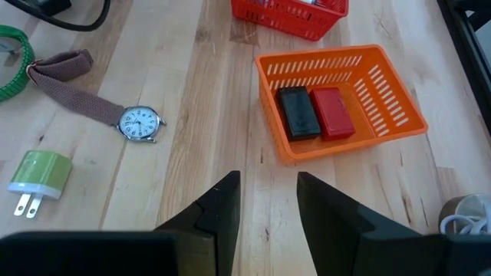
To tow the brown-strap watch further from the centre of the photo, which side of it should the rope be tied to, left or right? Left.
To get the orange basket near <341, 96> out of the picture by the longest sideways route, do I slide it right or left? Left.
